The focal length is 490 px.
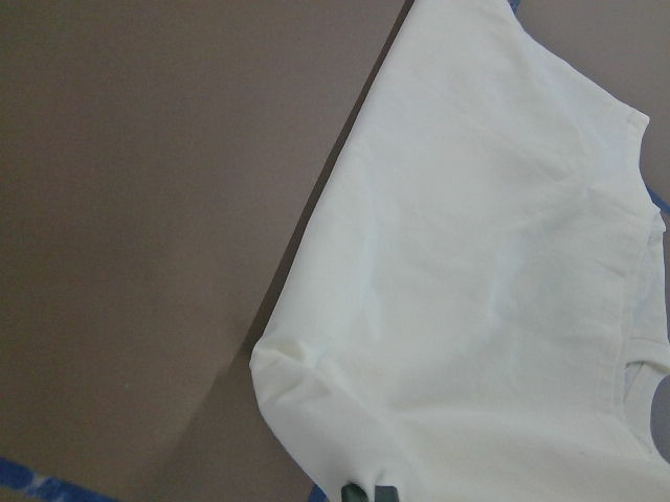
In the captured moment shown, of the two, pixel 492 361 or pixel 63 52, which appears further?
pixel 492 361

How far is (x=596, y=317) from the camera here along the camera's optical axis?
0.396m

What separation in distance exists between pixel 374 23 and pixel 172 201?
0.662 feet

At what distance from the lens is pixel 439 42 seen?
1.246ft

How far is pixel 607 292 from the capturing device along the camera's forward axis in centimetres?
40.6

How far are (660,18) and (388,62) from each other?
0.391 meters

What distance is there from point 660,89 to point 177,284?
0.533 metres

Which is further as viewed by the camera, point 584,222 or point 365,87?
point 584,222

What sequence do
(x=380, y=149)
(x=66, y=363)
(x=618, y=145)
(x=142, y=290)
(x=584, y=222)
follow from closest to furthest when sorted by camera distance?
1. (x=66, y=363)
2. (x=142, y=290)
3. (x=380, y=149)
4. (x=584, y=222)
5. (x=618, y=145)

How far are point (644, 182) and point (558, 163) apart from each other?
0.127 m

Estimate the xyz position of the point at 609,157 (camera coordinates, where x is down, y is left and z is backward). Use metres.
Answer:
(-0.089, -0.251, -0.446)

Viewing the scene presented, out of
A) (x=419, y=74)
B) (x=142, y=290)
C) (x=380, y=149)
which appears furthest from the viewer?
(x=419, y=74)

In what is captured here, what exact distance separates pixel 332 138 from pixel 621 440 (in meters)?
0.321

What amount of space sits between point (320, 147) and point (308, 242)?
6.9cm

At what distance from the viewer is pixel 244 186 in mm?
291

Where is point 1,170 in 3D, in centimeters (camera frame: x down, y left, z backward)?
(-4.1, 16.4, -23.8)

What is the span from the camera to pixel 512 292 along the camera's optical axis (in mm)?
365

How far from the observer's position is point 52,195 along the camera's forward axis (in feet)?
0.808

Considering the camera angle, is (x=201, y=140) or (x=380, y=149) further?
(x=380, y=149)

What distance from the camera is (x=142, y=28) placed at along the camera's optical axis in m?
0.280

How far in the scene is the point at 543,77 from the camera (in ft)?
1.400

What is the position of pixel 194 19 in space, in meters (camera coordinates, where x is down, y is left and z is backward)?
(-0.142, 0.086, -0.294)

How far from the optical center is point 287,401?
219 mm
